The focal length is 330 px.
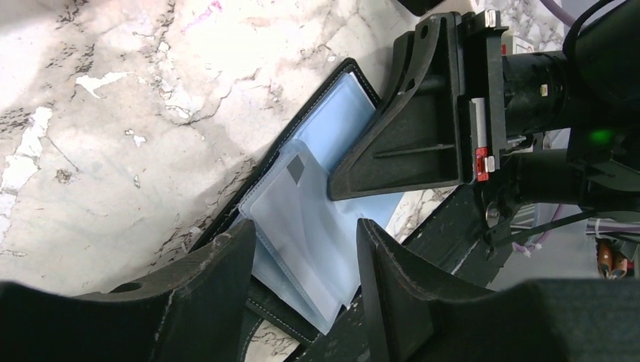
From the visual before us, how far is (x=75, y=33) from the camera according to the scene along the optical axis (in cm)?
12.7

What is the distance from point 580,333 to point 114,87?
16.3 cm

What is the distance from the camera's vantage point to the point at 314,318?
0.646 feet

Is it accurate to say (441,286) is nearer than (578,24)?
Yes

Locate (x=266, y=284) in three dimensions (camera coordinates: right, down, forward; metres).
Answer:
(-0.031, 0.054, 0.178)

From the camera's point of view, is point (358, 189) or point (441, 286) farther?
point (358, 189)

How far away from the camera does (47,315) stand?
0.129 feet

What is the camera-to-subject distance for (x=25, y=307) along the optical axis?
0.036m

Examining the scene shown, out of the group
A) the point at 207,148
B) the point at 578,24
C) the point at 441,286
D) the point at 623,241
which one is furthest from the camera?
the point at 623,241

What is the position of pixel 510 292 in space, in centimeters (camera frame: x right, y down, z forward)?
(2.3, 1.3, 3.9)

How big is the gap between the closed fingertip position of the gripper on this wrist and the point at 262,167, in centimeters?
4.9

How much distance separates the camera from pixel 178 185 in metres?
0.154

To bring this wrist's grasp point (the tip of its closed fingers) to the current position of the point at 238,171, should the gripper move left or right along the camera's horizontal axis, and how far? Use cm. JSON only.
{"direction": "left", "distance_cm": 3.8}

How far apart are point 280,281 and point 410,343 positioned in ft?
0.404

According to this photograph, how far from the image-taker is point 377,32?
0.235 metres

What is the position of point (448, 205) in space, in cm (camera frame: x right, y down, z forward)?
(11.7, 1.9, 30.5)

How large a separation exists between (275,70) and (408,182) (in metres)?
0.104

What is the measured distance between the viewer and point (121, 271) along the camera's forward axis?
0.140 metres

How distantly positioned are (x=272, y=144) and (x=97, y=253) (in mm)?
97

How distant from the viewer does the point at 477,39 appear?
7.28 inches

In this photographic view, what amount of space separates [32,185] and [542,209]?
500 mm

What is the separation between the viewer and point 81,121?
5.09 inches

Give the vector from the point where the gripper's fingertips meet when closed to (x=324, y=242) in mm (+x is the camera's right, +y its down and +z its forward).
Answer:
(8, 16, 51)

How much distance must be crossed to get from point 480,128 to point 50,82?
8.10 inches

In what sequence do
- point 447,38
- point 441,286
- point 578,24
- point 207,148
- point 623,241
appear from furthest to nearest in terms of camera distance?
point 623,241 → point 578,24 → point 447,38 → point 207,148 → point 441,286

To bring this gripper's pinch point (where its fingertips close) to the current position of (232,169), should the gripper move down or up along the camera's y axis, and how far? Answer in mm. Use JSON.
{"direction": "up", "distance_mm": 27}

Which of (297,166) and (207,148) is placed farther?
(297,166)
